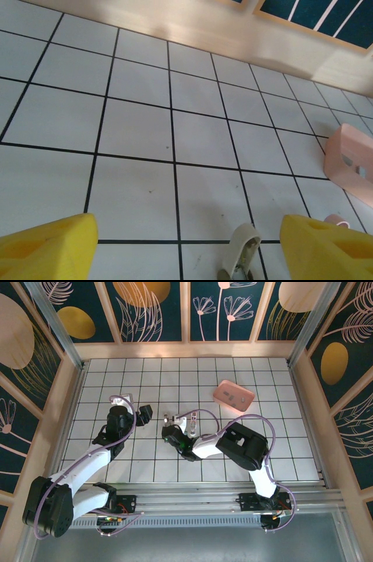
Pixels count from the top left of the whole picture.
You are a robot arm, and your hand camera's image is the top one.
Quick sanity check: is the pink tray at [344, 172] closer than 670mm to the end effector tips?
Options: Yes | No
Yes
